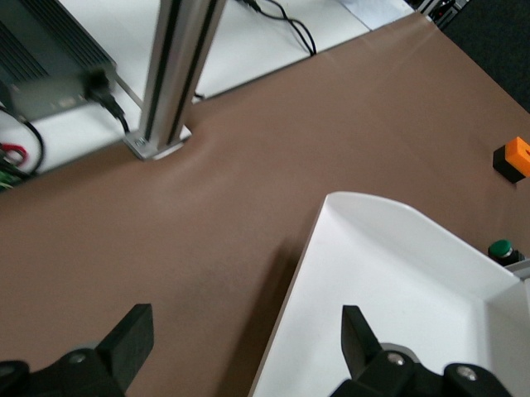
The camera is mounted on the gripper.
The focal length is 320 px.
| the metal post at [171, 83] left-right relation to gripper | left |
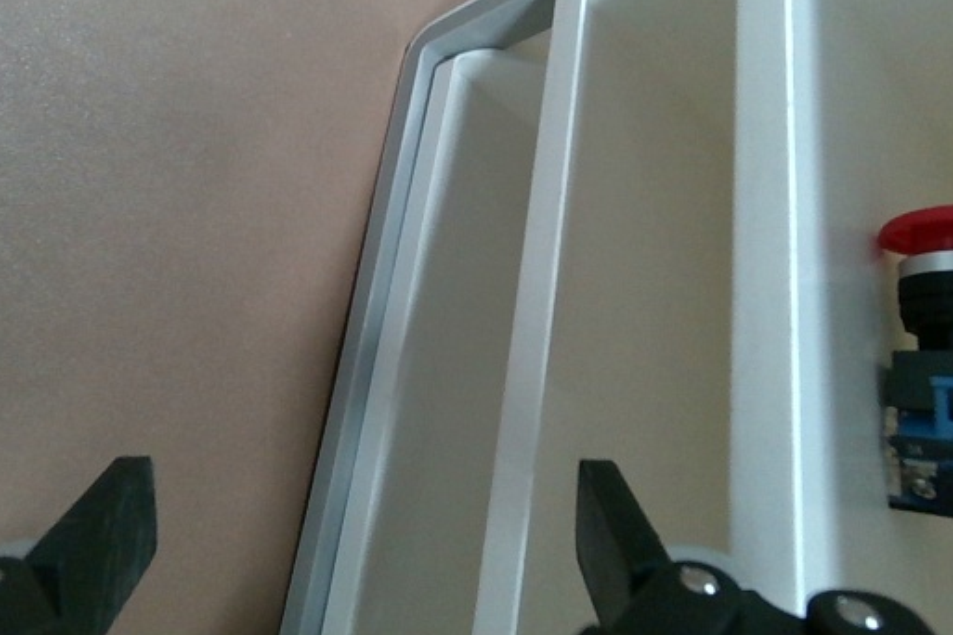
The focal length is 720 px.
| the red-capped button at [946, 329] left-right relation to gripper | right |
